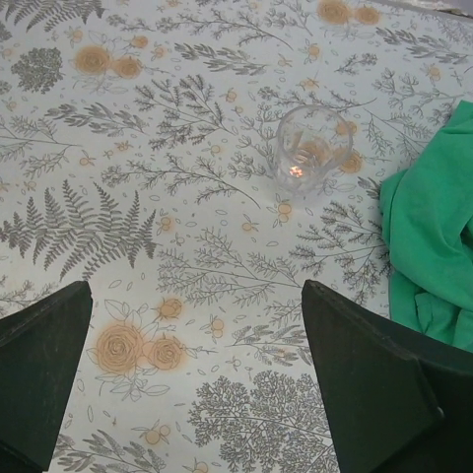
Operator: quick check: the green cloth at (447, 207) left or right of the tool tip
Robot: Right.
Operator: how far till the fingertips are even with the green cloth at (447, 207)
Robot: 14.8 cm.
